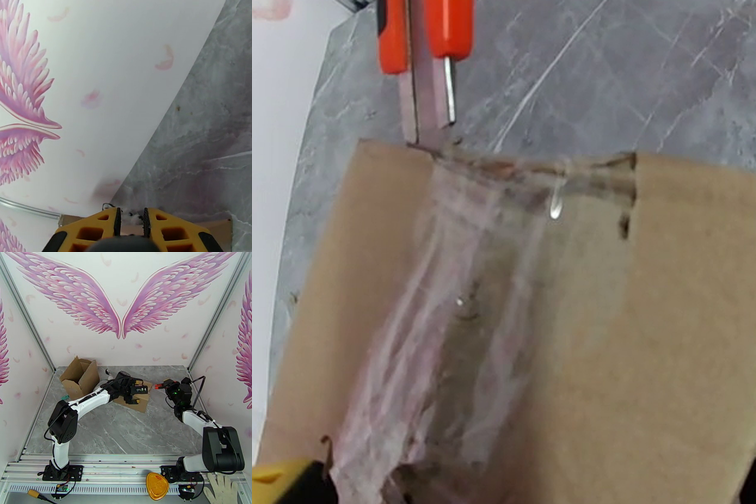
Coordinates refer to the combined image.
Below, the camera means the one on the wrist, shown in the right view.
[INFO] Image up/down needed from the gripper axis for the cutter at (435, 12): up
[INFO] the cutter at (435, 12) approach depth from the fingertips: 7.6 cm
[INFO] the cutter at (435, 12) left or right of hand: left
